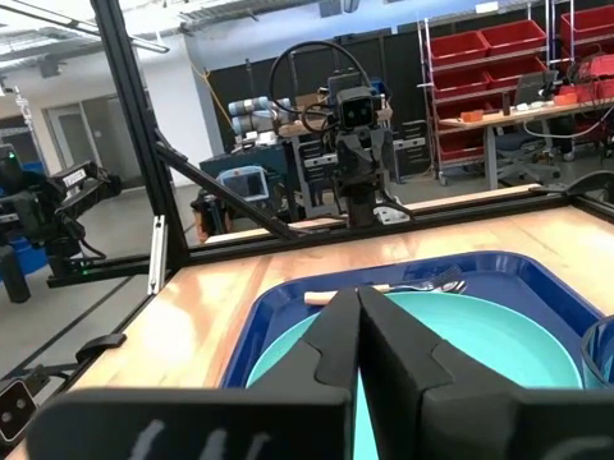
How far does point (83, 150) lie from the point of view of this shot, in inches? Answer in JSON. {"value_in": 191.4}
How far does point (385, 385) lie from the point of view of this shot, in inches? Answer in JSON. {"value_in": 3.0}
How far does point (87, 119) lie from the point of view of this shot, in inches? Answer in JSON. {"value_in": 187.6}
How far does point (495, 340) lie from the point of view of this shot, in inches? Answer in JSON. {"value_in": 14.1}
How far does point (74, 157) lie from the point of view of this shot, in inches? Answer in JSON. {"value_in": 192.5}
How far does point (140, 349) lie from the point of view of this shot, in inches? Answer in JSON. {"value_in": 19.9}
